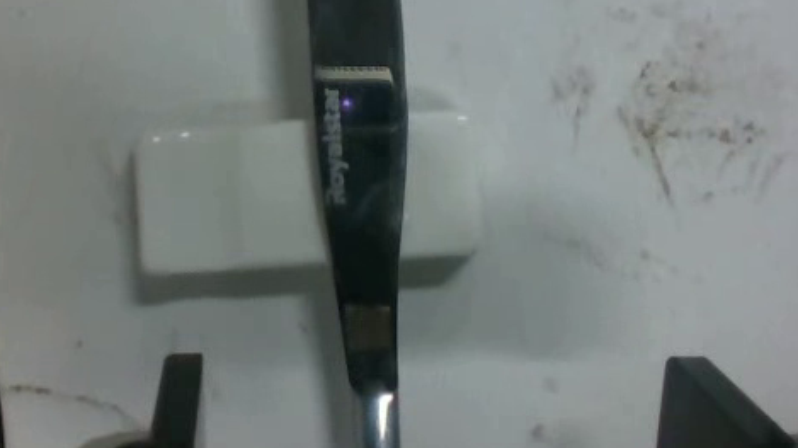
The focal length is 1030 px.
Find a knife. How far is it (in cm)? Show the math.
Pixel: (356, 114)
Opposite edges: (319, 172), (405, 167)
Size in pixels = √((405 - 319)² + (172 - 167)²) = 86 px
Actual size ≈ 1.7 cm
Distance = focal length × actual size / size in pixels = 1030 × 1.7 / 86 = 20.4 cm
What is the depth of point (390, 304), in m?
0.203
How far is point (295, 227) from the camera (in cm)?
20.5
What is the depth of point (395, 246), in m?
0.202
